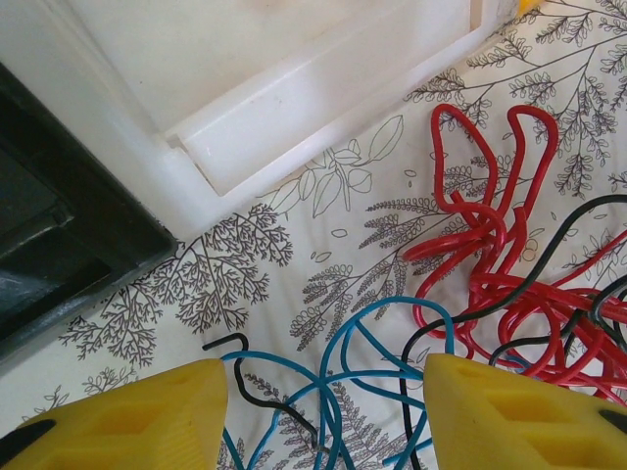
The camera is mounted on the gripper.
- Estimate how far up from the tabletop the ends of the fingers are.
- The tips are 3.9 cm up.
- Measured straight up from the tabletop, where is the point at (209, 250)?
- Its height is 0.0 cm.
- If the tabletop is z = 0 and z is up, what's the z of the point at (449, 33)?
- Its height is 3.4 cm.
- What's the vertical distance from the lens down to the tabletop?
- The camera is at 13.4 cm.
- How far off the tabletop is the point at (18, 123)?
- Its height is 6.3 cm.
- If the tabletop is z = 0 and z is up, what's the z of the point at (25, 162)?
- Its height is 5.8 cm.
